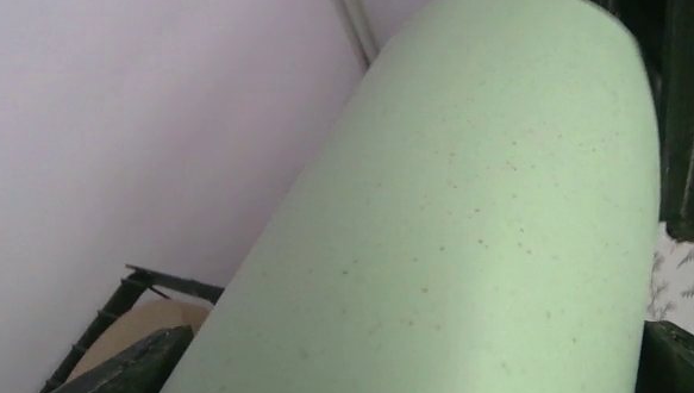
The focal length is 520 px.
> Find the distance between the spot at (606, 217) and the camera. Answer in centimeters. Answer in JSON.
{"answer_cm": 8.4}
> Which is closer to the camera if you compare the spot at (282, 241) and the spot at (108, 198)? Answer in JSON.
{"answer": "spot at (282, 241)"}
> Can you tell if the spot at (366, 328) is more than 12 centimetres away from the camera? Answer in JSON.
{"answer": false}
> distance from camera to the spot at (501, 174) (centimeters)? Answer in JSON.
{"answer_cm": 8.2}
> Find the real distance, not the image one, between the spot at (194, 355) and the spot at (366, 328). Answer in centimeters. Answer in JSON.
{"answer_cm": 2.7}
